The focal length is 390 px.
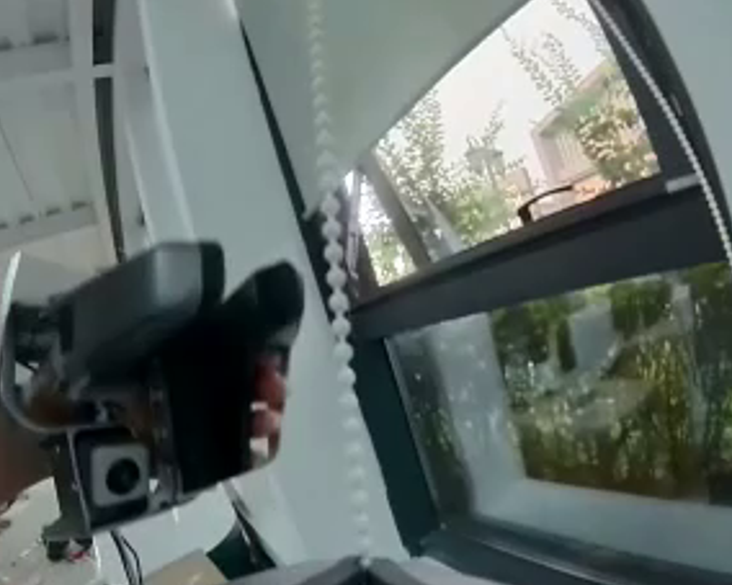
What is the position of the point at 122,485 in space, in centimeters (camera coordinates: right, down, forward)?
(-11.6, 8.6, 14.9)

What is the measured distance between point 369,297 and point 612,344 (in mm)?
476

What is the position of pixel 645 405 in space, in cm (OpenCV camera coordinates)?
(49.8, 18.3, 57.8)

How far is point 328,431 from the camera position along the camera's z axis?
0.815 meters

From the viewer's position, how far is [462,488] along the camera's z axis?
93.0 cm

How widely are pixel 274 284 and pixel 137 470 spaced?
115mm

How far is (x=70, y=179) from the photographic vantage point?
261.9cm

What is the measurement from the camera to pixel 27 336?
0.482 ft

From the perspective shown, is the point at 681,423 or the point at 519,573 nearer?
the point at 681,423

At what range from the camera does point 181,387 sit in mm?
163

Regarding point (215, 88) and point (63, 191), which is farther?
point (63, 191)

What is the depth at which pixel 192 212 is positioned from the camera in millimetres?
790

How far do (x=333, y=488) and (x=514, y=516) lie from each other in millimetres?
469

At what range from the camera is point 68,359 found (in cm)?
13.3

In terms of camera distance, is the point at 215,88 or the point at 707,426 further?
the point at 215,88

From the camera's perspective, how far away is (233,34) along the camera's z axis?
36.68 inches

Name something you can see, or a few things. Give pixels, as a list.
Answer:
- chain [338,315]

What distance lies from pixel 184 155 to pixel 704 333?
1025mm
